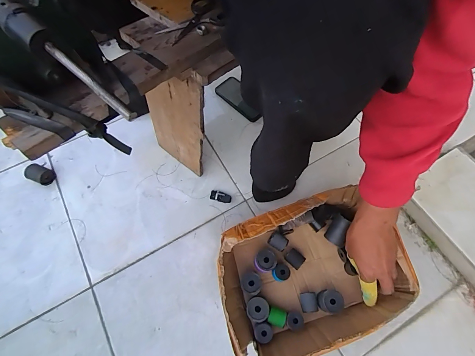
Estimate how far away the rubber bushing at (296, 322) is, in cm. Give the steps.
Edges: (294, 311), (294, 330)
Actual size ≈ 3.9 cm
Size in pixels = 330 − 311 = 19 px
Focal length ≈ 260 px
Depth = focal length × actual size ÷ size in pixels = 260 × 3.9 ÷ 19 = 53.4 cm
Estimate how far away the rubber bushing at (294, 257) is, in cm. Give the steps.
Edges: (287, 251), (302, 264)
Actual size ≈ 4.5 cm
Size in pixels = √((302 − 287)² + (264 − 251)²) = 20 px
Depth = focal length × actual size ÷ size in pixels = 260 × 4.5 ÷ 20 = 58.5 cm
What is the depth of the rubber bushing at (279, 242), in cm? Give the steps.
Edges: (271, 235), (287, 246)
Actual size ≈ 4.4 cm
Size in pixels = √((287 − 271)² + (246 − 235)²) = 19 px
Depth = focal length × actual size ÷ size in pixels = 260 × 4.4 ÷ 19 = 60.2 cm
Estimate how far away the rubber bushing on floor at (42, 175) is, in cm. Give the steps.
Edges: (25, 168), (54, 180)
Actual size ≈ 8.1 cm
Size in pixels = √((54 − 25)² + (180 − 168)²) = 31 px
Depth = focal length × actual size ÷ size in pixels = 260 × 8.1 ÷ 31 = 67.9 cm
